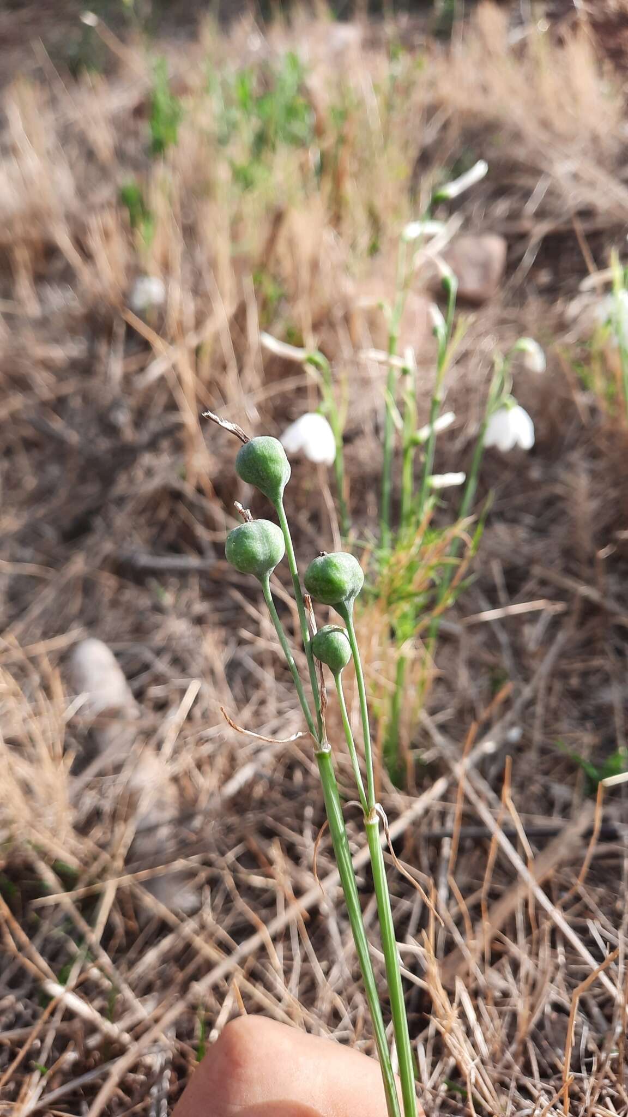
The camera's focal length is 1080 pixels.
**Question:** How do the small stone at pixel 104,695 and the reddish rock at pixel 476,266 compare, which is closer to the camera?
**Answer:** The small stone.

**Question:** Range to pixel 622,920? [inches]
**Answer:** Around 8.7 in.

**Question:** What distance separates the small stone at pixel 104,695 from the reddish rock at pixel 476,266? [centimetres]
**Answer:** Around 20.1 cm.

